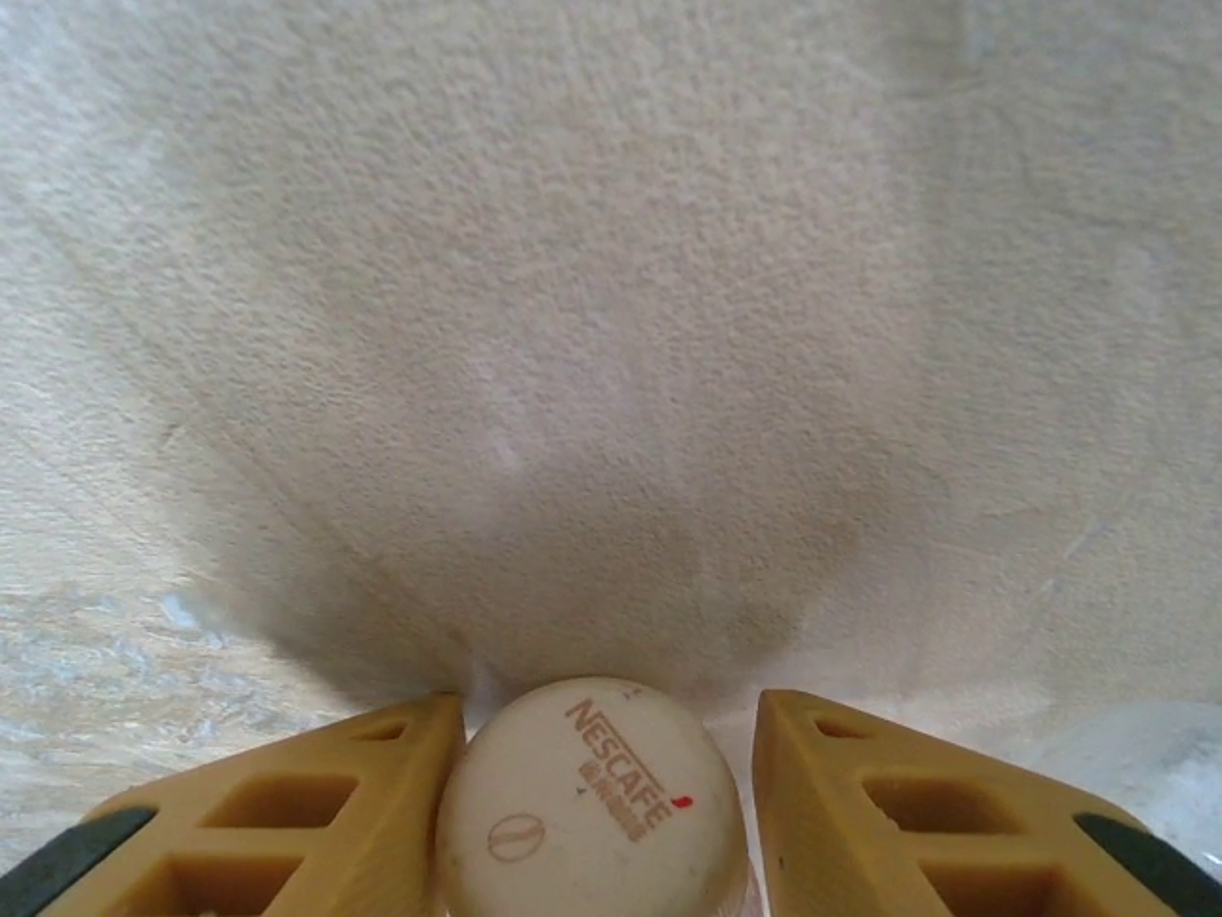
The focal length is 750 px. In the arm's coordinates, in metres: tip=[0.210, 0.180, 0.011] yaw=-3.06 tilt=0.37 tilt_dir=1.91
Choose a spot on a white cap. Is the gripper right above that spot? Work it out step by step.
White cap: at (592, 801)
Spot straight below the gripper: (610, 708)
Gap right in the picture ≈ -0.003 m
Gap up in the picture ≈ 0.021 m (as if seen from straight overhead; perspective puts the point's pixel below the landing spot)
Picture right, in the arm's axes = (cos(yaw), sin(yaw)) = (cos(-3.06), sin(-3.06)) = (-0.997, -0.082)
Picture up, in the arm's axes = (-sin(yaw), cos(yaw)) = (0.082, -0.997)
Move = gap right × picture right + gap up × picture up = -0.003 × (-0.997, -0.082) + 0.021 × (0.082, -0.997) = (0.005, -0.021) m
New position = tip + move = (0.210, 0.180) + (0.005, -0.021) = (0.215, 0.159) m
Length of the move = √(0.005² + (-0.021)²) = 0.022 m
Lined up (within 0.02 m)? 0.022 ≥ 0.02, so no
